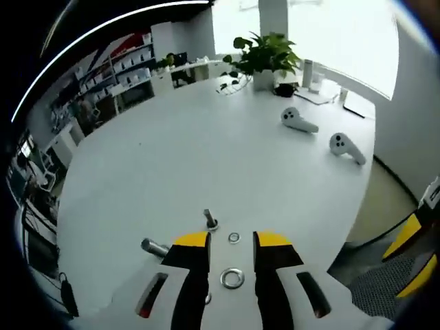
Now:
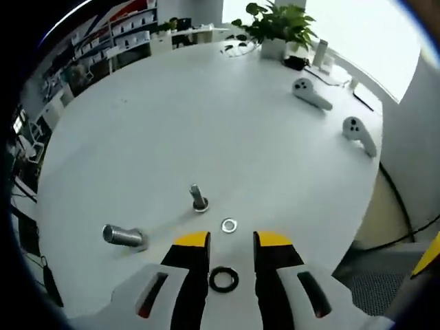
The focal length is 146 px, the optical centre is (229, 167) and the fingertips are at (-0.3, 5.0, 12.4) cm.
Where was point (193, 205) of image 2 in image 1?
[207, 225]
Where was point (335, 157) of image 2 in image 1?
[324, 173]
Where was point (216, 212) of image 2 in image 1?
[225, 229]
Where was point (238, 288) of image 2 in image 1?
[243, 285]
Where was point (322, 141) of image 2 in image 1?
[310, 162]
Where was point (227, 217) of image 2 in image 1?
[233, 232]
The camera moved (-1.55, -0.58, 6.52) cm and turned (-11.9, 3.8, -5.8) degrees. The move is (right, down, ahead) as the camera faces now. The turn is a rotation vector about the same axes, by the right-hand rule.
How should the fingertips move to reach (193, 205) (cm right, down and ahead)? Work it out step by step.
Same point in image 1: (207, 225)
Lens distortion: too large to triangulate
Depth by eye ≈ 17.6 cm
Right of the camera ≈ -4.5 cm
Down from the camera ≈ 4.8 cm
From the fingertips = (right, down, depth) - fingertips = (-4.5, 4.8, 17.6) - (-0.3, 5.0, 12.4) = (-4.2, -0.2, 5.2) cm
Would closing now pinch that exact spot? no
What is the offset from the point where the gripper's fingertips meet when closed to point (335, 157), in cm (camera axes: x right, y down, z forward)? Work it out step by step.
Same point in image 1: (324, 173)
Lens distortion: too large to triangulate
Depth by eye ≈ 24.3 cm
Right of the camera ≈ 21.9 cm
Down from the camera ≈ -2.2 cm
From the fingertips = (right, down, depth) - fingertips = (21.9, -2.2, 24.3) - (-0.3, 5.0, 12.4) = (22.2, -7.2, 11.9) cm
Would closing now pinch that exact spot? no
